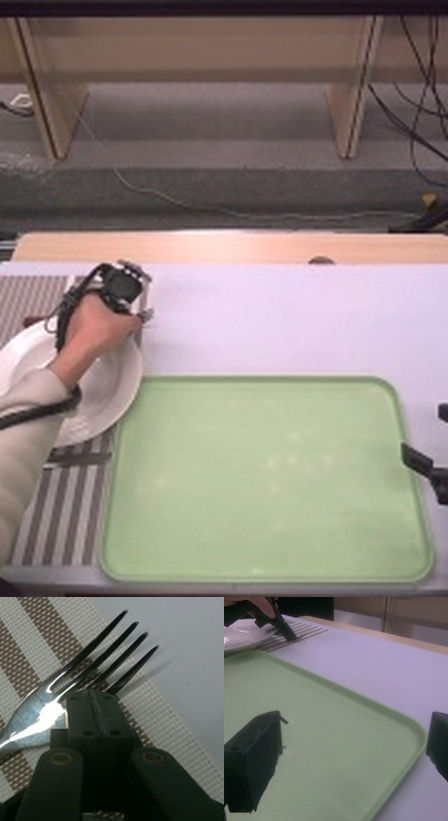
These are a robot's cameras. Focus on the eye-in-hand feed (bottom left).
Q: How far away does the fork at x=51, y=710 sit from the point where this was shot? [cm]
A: 11.4 centimetres
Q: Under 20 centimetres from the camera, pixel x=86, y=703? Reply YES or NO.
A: YES
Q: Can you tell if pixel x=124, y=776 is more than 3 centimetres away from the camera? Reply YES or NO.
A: YES
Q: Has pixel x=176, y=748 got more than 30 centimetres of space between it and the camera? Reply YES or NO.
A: NO
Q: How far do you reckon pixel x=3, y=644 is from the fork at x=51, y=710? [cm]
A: 3.8 centimetres
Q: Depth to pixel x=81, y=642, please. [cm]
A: 11.9 centimetres
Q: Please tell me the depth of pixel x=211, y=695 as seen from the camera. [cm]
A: 11.9 centimetres
